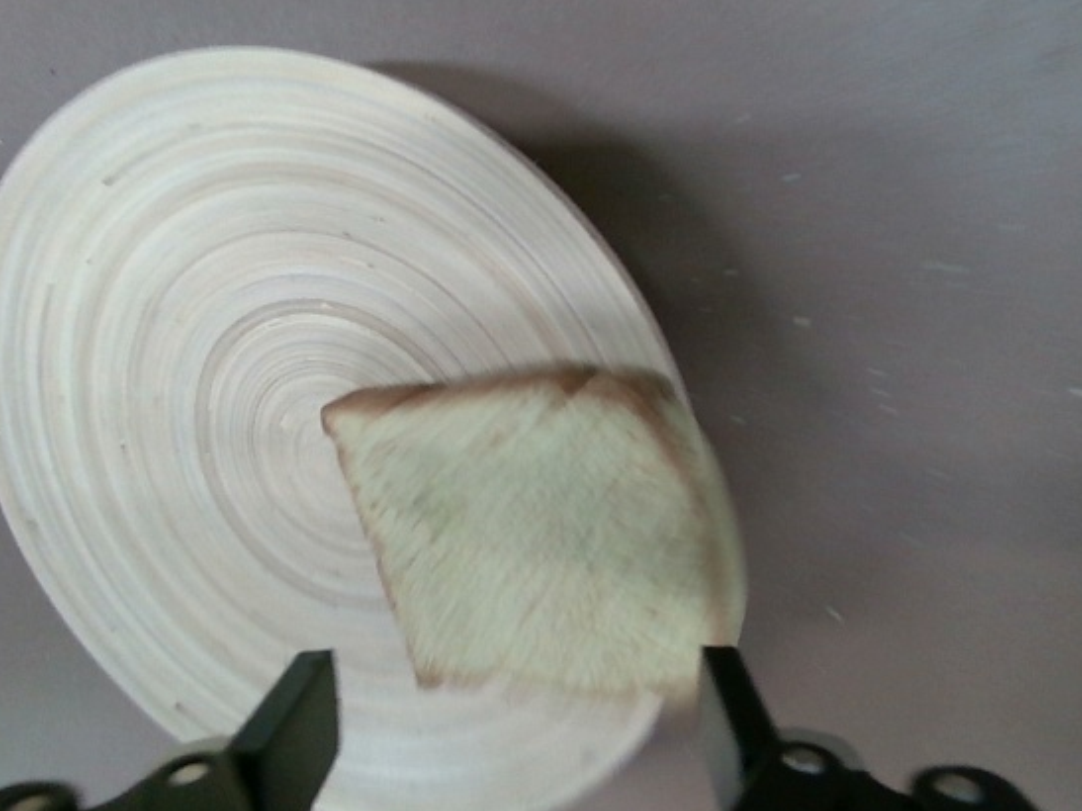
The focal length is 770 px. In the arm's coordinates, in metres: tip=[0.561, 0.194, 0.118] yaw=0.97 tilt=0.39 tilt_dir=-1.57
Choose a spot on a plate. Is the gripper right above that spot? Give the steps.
Plate: at (244, 234)
Where the gripper would land: (605, 522)
Error right in the picture ≈ -0.140 m
Error up in the picture ≈ 0.076 m
Picture right, in the arm's axes = (cos(yaw), sin(yaw)) = (cos(0.97), sin(0.97)) = (0.565, 0.825)
Picture up, in the arm's axes = (-sin(yaw), cos(yaw)) = (-0.825, 0.565)
Move = error right × picture right + error up × picture up = -0.140 × (0.565, 0.825) + 0.076 × (-0.825, 0.565) = (-0.142, -0.073) m
Goal = tip + move = (0.561, 0.194) + (-0.142, -0.073) = (0.419, 0.121) m
Length of the move = √((-0.142)² + (-0.073)²) = 0.160 m
Lined up (within 0.02 m)? 0.160 ≥ 0.02, so no
